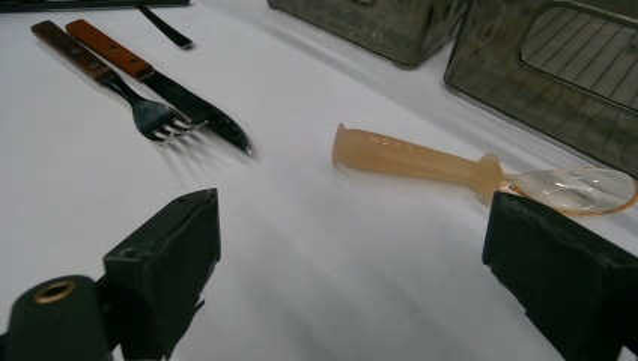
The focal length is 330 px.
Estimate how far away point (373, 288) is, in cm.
12.6
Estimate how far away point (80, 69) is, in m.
0.216
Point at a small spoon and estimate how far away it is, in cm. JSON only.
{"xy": [581, 191], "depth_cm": 14.9}
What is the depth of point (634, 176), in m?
0.156
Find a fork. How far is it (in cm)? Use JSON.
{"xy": [163, 124], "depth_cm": 18.3}
